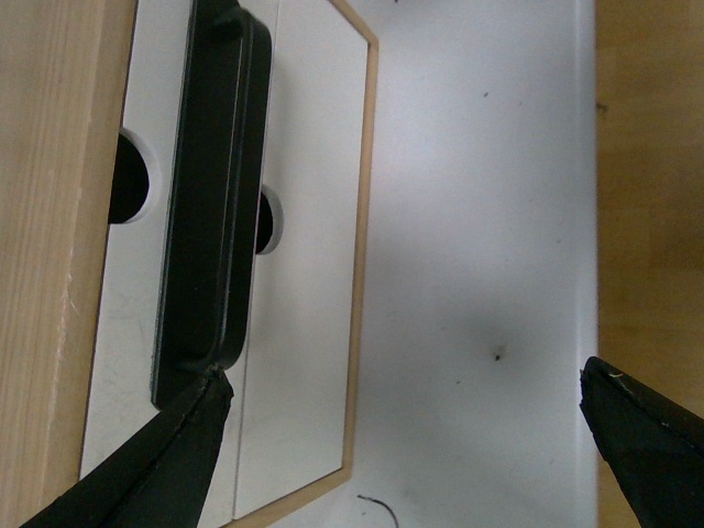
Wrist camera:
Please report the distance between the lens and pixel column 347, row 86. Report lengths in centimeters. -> 32 cm
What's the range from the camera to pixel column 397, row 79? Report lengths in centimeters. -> 34 cm
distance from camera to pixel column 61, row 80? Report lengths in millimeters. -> 183 mm
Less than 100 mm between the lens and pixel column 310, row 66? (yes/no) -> no
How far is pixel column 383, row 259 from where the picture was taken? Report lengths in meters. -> 0.33 m
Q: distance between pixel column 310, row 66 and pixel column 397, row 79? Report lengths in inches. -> 4 in
